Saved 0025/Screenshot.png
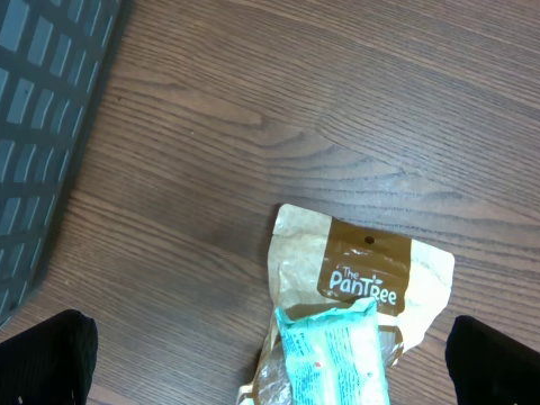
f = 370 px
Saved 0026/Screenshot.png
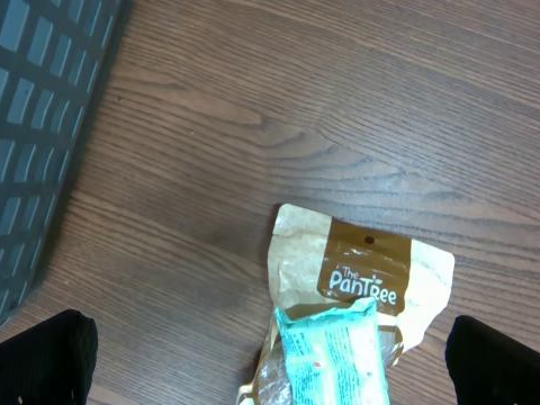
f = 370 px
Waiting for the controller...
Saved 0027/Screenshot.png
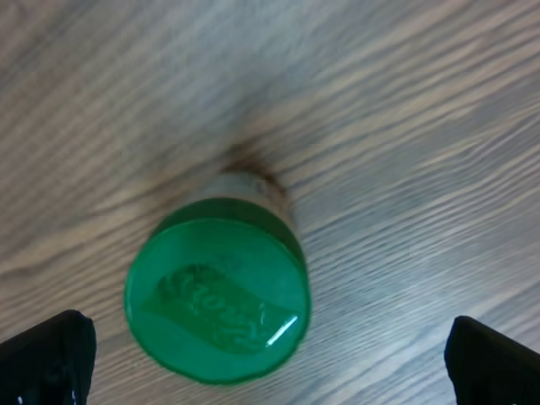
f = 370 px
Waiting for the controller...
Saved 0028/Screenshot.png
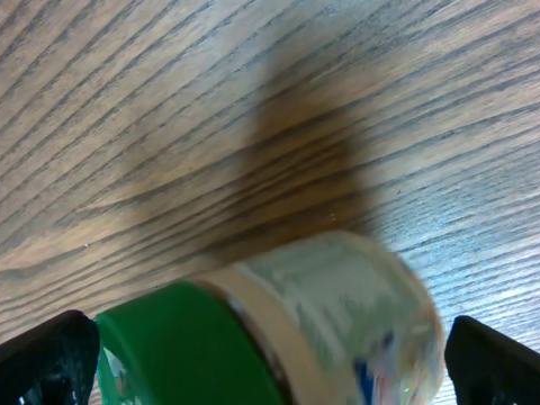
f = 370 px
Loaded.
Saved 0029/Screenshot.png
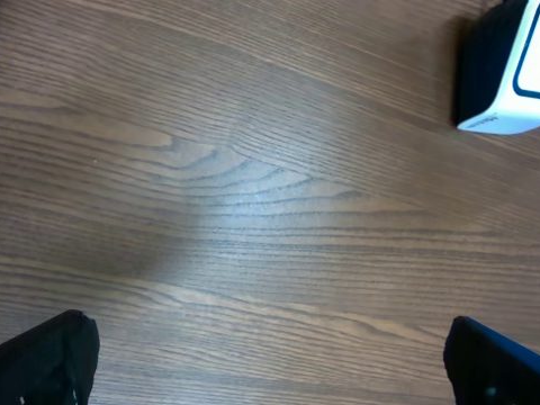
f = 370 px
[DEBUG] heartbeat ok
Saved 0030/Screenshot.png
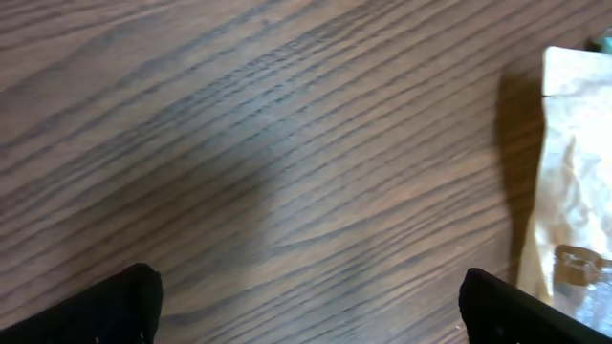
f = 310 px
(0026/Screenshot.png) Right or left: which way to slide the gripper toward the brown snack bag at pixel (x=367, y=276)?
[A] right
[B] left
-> A
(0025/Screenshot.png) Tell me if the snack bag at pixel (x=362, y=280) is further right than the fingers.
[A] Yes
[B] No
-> A
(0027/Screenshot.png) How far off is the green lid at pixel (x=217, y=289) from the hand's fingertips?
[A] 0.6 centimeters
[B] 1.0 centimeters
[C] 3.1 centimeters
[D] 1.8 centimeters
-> C
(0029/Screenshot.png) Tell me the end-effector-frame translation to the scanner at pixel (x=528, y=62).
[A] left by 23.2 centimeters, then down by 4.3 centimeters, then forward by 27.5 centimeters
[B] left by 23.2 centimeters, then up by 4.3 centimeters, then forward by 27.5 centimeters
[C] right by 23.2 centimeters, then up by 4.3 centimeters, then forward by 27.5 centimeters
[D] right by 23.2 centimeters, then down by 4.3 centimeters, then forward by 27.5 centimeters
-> C
